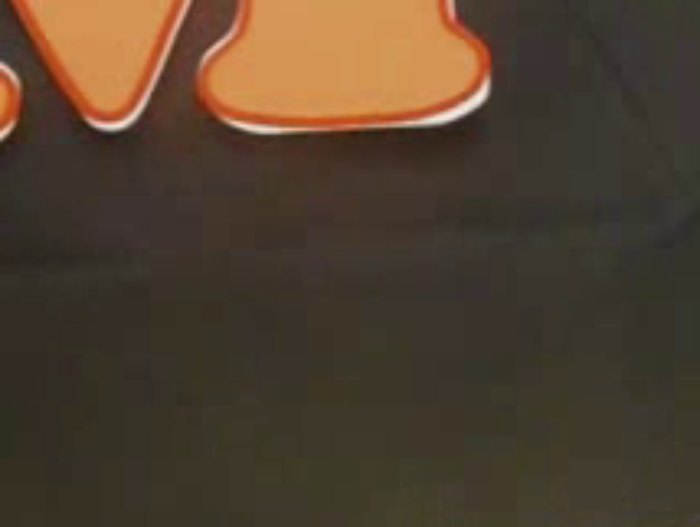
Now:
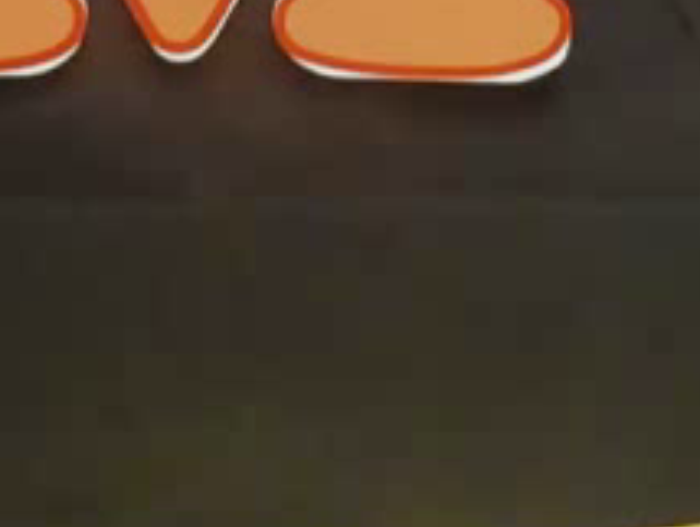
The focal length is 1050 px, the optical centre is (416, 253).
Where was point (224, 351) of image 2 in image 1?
[187, 403]
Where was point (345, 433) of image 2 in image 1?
[314, 473]
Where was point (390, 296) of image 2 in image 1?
[342, 338]
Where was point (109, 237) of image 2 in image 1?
[64, 301]
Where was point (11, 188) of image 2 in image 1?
out of view
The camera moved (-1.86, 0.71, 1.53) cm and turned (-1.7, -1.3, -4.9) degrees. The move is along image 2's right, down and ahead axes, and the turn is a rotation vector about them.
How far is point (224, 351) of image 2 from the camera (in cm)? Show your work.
In image 1: (187, 403)
Lens distortion: too large to triangulate
Depth: about 58.9 cm
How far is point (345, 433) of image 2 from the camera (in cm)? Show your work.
In image 1: (314, 473)
Lens distortion: too large to triangulate
Depth: about 63.5 cm
